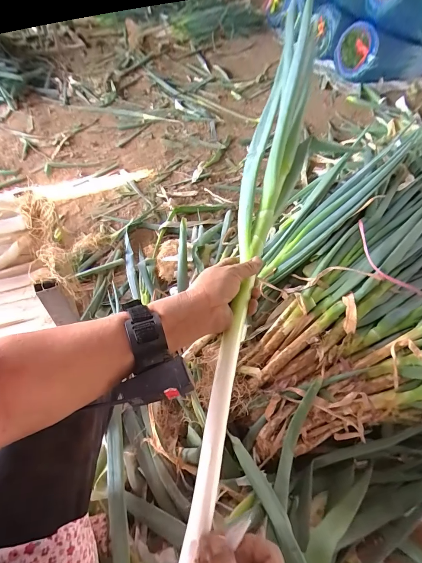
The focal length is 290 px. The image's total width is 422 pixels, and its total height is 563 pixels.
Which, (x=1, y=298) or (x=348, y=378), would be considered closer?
(x=1, y=298)

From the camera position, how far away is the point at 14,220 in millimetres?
563

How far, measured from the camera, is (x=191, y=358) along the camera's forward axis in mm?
738

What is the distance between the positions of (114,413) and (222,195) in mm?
1029

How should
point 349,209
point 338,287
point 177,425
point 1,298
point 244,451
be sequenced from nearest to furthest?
point 1,298 < point 244,451 < point 177,425 < point 338,287 < point 349,209

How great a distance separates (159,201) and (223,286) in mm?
1029

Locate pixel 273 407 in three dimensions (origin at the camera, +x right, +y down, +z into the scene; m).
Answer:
(0.129, 0.265, 0.598)

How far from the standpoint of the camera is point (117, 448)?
0.54 m

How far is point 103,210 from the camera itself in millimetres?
1185

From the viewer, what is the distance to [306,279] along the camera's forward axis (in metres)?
0.79

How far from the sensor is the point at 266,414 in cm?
59.6

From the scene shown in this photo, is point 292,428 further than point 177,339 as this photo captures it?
Yes

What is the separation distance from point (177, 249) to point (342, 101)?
1940 millimetres

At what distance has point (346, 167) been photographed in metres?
1.02

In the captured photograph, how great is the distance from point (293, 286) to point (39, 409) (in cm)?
67.9

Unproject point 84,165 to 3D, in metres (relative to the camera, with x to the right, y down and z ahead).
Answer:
(-0.595, -0.530, 1.374)

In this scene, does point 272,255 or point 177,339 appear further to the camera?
point 272,255

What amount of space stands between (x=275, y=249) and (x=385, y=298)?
1.008 ft

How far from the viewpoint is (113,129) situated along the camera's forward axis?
1561 millimetres

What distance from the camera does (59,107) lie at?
1.68m

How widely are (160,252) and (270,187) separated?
2.052ft

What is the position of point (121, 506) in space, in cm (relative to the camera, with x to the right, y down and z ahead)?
(-15.1, 38.0, 45.0)

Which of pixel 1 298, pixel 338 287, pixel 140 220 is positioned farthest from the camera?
pixel 140 220
